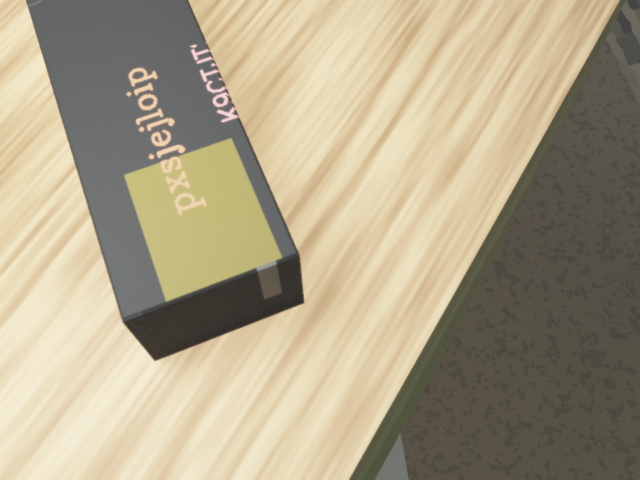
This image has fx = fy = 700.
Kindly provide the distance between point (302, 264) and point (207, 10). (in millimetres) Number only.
121
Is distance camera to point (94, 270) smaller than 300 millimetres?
Yes.
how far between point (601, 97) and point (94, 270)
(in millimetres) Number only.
1010
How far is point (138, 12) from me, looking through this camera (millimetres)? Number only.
232
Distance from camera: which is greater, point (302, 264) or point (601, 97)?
point (601, 97)
